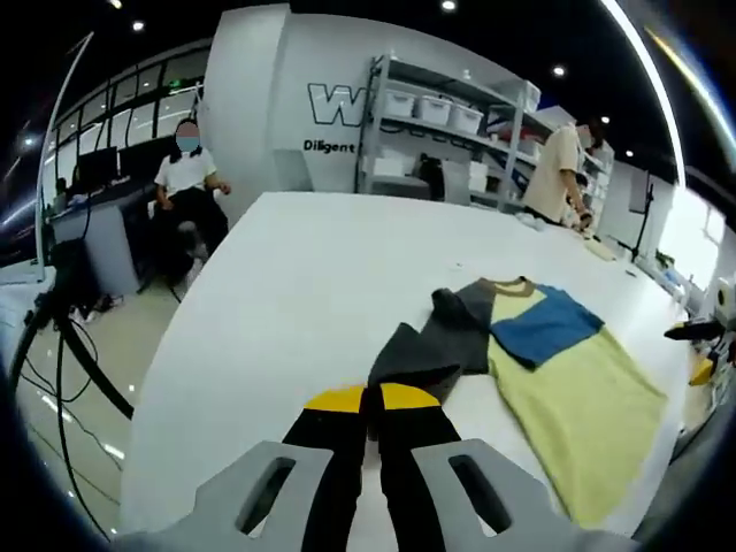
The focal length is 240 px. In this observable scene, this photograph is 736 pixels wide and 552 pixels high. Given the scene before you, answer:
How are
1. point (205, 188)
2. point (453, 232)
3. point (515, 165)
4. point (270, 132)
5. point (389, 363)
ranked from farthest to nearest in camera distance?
point (515, 165) > point (270, 132) > point (205, 188) > point (453, 232) > point (389, 363)

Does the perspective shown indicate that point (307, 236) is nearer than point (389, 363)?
No

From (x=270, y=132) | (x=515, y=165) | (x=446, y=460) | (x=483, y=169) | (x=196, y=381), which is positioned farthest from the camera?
(x=515, y=165)

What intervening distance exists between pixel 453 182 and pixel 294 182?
125.8 cm

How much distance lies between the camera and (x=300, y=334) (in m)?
0.26

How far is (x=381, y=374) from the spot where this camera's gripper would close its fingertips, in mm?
10

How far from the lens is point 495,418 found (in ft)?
0.61

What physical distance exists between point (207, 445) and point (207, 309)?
18.7 cm

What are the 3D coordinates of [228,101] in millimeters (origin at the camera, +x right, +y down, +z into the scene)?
(-1313, -1577, 1488)

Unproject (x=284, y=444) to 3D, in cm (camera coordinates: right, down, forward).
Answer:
(-2.8, 5.3, 5.9)

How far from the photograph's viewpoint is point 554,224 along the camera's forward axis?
4.231ft

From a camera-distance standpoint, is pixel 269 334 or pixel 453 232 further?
pixel 453 232

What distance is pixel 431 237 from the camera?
23.78 inches

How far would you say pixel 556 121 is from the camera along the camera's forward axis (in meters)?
2.51

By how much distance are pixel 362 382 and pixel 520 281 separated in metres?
0.40

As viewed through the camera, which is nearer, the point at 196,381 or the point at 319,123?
the point at 196,381

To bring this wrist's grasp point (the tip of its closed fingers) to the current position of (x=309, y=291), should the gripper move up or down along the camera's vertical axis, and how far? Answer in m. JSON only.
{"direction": "up", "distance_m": 0.029}

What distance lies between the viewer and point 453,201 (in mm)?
1823

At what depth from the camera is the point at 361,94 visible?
2.05 metres

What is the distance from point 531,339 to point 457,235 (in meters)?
0.42

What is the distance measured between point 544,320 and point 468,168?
2.35 m

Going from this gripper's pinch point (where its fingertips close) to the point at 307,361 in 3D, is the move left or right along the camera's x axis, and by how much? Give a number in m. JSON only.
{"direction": "left", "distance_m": 0.064}

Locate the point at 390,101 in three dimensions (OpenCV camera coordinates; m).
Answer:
(0.146, -1.487, 1.697)

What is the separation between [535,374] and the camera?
9.16 inches

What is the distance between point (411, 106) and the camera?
1748 mm

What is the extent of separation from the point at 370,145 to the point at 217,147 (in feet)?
4.62

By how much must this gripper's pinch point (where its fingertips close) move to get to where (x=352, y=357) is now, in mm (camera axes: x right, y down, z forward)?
(-19, 34, 121)
